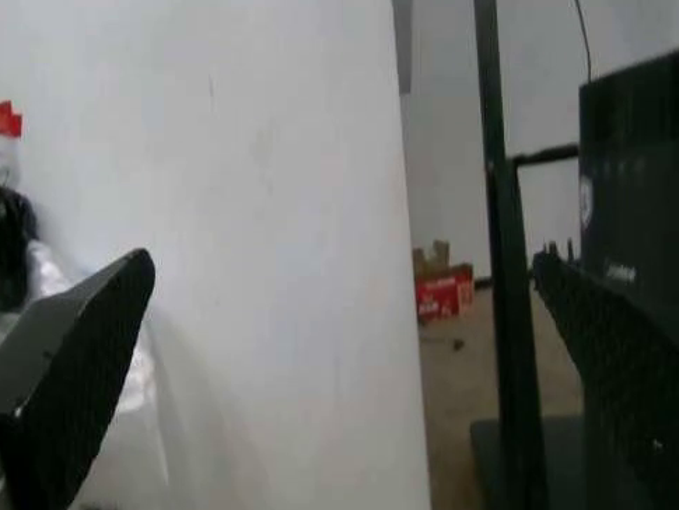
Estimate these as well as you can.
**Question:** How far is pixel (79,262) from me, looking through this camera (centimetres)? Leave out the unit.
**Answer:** 53

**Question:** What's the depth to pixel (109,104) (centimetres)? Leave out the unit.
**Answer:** 54

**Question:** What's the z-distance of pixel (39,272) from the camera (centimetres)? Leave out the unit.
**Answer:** 50

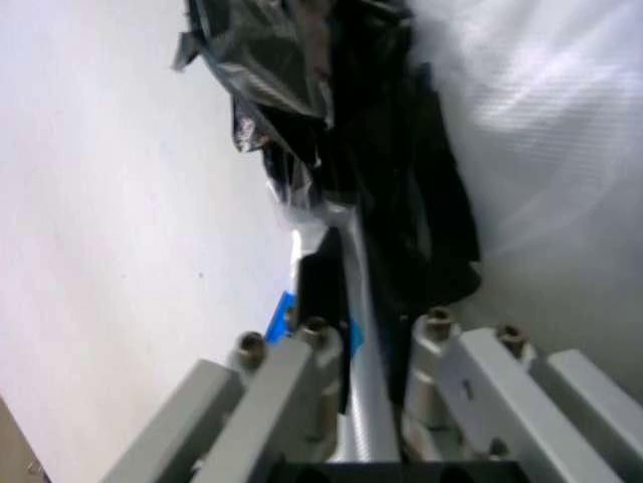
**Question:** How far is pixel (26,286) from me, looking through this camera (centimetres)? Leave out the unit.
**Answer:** 37

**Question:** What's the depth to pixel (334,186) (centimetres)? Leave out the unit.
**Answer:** 11

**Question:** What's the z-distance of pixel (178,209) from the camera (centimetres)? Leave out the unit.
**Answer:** 20

